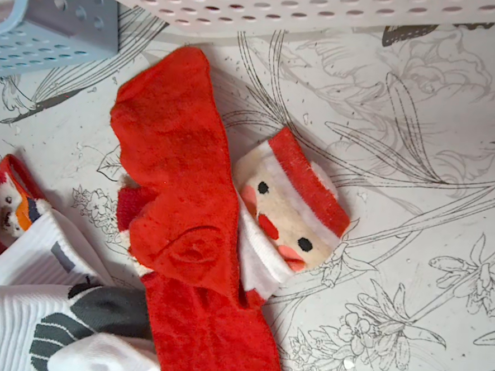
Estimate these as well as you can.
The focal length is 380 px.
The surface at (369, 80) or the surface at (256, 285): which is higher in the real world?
The surface at (256, 285) is higher.
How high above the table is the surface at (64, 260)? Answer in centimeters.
It's 2.2 cm up.
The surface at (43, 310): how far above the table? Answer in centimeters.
It's 4.1 cm up.
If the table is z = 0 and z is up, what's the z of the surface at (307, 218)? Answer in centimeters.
It's 2.2 cm up.
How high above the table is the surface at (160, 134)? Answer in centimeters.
Its height is 2.8 cm.
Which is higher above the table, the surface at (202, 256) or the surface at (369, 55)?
The surface at (202, 256) is higher.
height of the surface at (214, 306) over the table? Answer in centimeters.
It's 1.6 cm up.
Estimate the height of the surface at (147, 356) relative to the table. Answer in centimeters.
Its height is 2.3 cm.
